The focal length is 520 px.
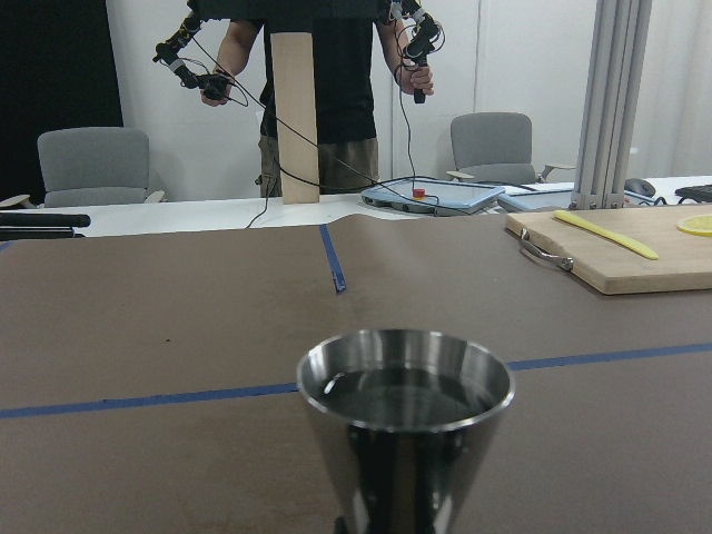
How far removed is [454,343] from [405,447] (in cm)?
7.0

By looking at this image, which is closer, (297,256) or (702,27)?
(297,256)

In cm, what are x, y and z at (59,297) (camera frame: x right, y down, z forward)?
(-28.2, 2.6, 49.0)

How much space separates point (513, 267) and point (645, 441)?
274 mm

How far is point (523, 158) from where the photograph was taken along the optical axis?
2.570 metres

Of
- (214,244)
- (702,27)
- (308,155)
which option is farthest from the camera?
(702,27)

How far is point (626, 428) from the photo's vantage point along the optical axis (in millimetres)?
291

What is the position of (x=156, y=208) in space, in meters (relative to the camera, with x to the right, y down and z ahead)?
(-0.499, -0.153, 1.290)

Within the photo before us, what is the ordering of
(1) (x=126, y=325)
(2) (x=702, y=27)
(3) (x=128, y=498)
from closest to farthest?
(3) (x=128, y=498) → (1) (x=126, y=325) → (2) (x=702, y=27)

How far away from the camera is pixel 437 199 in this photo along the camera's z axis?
1.146 meters

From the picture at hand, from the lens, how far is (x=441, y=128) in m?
2.612

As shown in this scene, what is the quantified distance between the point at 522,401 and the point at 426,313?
13.7 centimetres

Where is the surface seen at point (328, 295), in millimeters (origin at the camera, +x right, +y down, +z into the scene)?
(-26, 24, 483)

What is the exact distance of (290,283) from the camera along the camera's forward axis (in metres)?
0.512

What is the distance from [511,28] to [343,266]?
2399mm

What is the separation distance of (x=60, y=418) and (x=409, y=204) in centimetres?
94.0

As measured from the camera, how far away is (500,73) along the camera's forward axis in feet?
8.433

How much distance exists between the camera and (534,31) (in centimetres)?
252.9

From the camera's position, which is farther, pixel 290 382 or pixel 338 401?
pixel 290 382

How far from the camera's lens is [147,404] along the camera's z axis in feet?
1.062

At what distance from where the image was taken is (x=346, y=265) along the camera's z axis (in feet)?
1.829

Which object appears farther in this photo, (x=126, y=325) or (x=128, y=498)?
(x=126, y=325)

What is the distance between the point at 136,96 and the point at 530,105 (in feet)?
6.257
